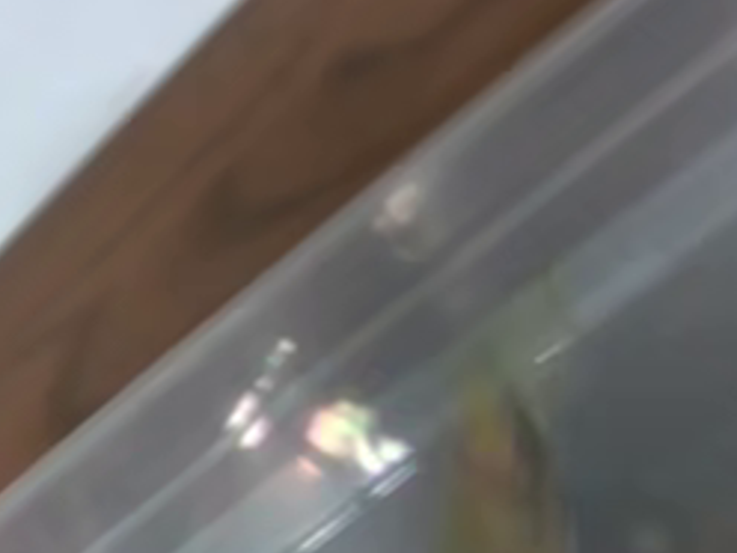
In camera coordinates, point (699, 72) has a depth of 9 in.
From point (310, 212) to point (699, 72) it is 6 in.
Looking through the camera, point (708, 126) is about 9 in away.
In camera coordinates, point (310, 212) has a depth of 14 in.
Relative to the camera, point (66, 19) sits at a depth of 14 in.
The vector from point (164, 503) to point (384, 310) has a length of 3 in.
Of the two, point (117, 212) and point (164, 503), the farther is point (117, 212).
